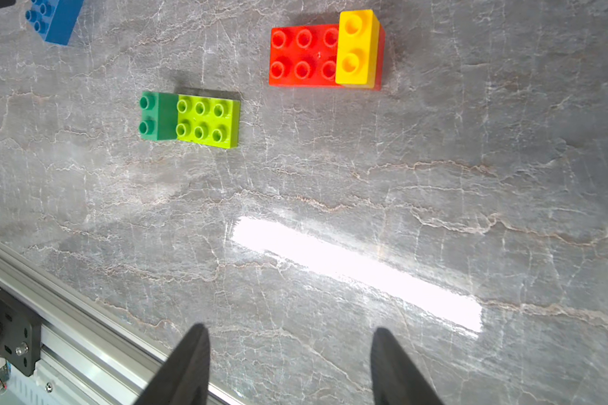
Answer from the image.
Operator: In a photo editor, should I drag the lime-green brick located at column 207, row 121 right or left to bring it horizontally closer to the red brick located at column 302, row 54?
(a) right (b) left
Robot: a
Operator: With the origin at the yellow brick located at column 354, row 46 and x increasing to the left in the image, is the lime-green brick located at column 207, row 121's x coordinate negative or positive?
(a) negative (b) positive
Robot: b
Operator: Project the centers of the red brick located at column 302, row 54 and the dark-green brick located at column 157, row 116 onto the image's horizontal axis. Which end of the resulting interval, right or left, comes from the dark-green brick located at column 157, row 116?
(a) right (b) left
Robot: b
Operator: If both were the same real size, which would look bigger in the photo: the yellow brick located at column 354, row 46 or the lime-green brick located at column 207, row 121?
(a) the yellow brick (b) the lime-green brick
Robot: a
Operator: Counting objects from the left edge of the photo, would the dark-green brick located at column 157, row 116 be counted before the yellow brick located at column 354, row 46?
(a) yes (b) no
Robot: a
